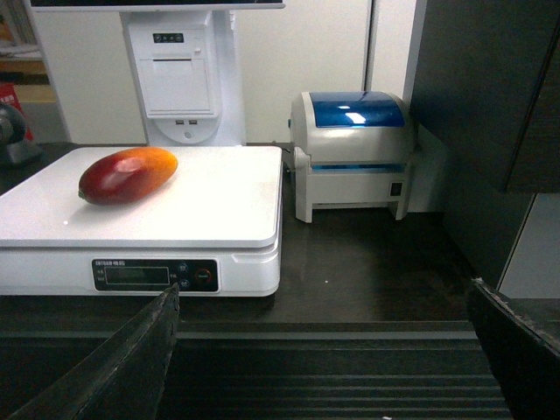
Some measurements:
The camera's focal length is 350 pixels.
The estimated depth of the dark wall panel from the camera is 29.6 centimetres.
A ruler laid along the mango would read about 11.4 centimetres.
Edge to edge, the mango spans 6.0 centimetres.
Between the mango and the dark wall panel, the distance is 36.2 centimetres.
